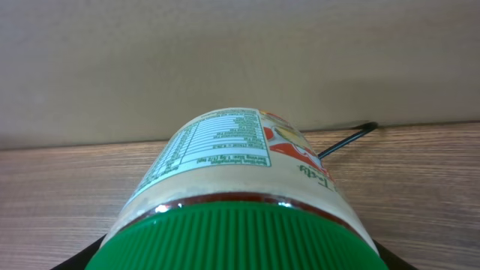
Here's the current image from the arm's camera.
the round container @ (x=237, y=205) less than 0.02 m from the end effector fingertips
no
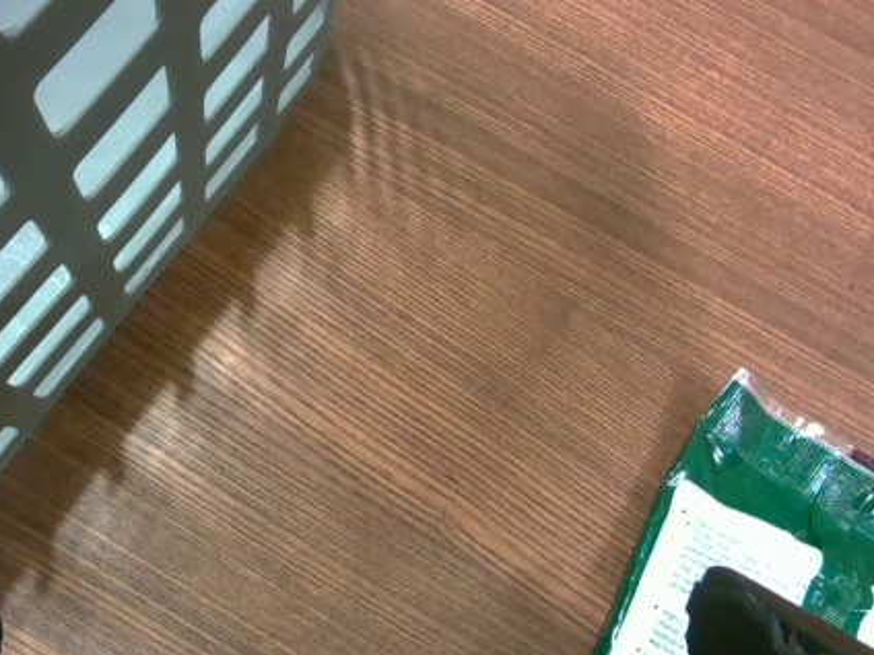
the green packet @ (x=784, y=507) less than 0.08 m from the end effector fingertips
no
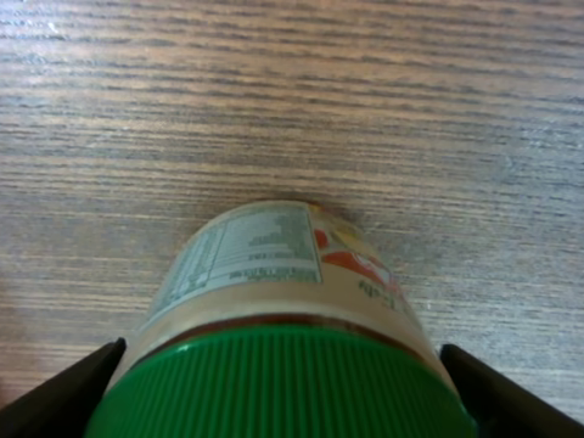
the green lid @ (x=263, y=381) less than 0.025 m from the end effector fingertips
no
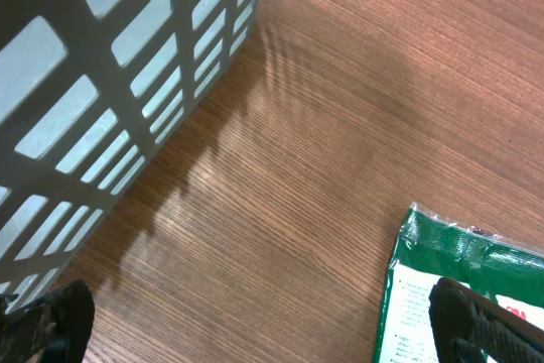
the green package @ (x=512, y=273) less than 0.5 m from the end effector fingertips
yes
